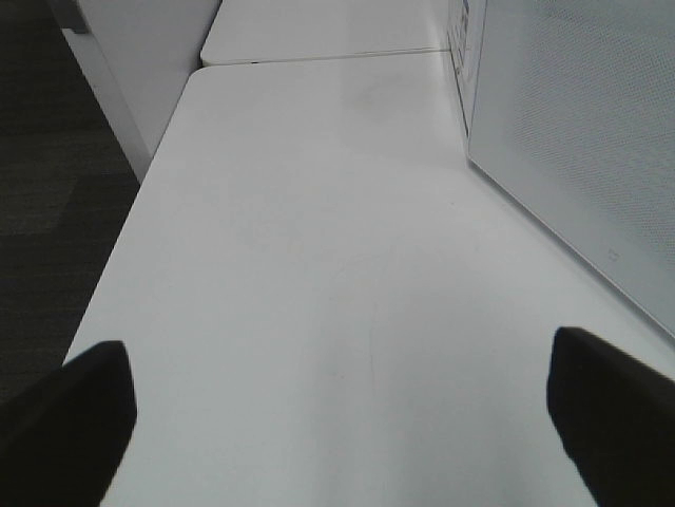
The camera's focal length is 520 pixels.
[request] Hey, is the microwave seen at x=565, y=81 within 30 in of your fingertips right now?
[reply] yes
